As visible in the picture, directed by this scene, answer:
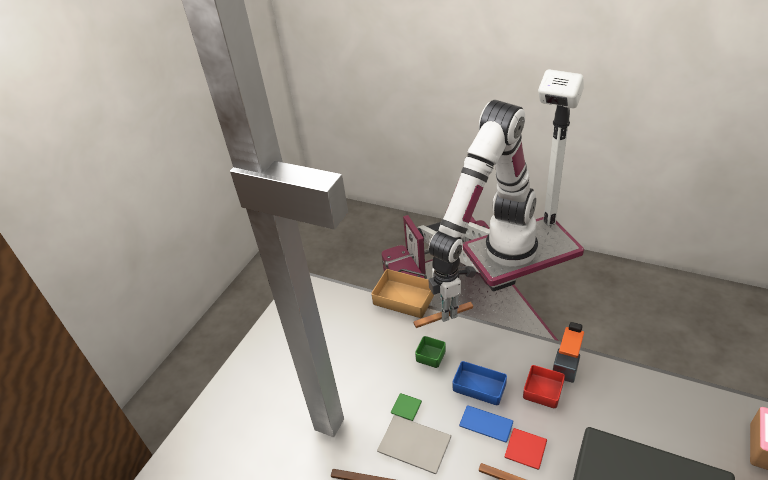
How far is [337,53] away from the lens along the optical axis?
303.3 centimetres

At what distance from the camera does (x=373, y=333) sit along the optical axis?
176.2 cm

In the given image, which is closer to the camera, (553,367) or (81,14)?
(553,367)

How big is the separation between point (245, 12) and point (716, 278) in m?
2.84

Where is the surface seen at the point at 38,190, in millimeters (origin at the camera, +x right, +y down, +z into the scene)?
(-1208, -173, 2050)

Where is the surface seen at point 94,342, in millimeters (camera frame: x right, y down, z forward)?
(-1198, 424, 2428)

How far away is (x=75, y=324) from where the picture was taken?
2.32m

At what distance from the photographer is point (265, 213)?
103.3 centimetres

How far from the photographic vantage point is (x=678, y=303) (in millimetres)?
2832

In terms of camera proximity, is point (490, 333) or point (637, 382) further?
point (490, 333)

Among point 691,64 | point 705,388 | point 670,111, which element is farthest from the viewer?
point 670,111

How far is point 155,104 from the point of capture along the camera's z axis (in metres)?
2.45

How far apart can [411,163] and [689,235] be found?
1.46 m

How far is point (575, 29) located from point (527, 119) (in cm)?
48.4

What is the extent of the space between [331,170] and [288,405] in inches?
85.97

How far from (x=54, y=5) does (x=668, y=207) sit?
267.2cm

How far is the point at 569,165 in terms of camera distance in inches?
113.34

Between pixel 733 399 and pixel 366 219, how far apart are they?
2.32m

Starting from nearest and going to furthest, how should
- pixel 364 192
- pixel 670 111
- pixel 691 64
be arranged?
pixel 691 64
pixel 670 111
pixel 364 192

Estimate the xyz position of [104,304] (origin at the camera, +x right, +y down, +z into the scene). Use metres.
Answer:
(-1.159, 0.268, 2.432)

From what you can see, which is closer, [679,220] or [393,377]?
[393,377]

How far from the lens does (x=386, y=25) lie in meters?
2.81

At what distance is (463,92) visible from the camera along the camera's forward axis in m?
2.87
